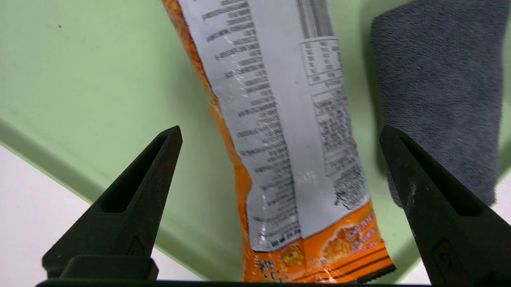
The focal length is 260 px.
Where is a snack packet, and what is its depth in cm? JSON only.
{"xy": [261, 44], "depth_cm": 11.5}
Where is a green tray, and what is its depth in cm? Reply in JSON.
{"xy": [100, 85], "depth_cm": 17.6}
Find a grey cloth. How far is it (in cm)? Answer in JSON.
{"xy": [437, 37], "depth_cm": 12.4}
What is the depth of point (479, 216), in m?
0.070
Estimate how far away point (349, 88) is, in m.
0.173
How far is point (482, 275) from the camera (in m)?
0.061
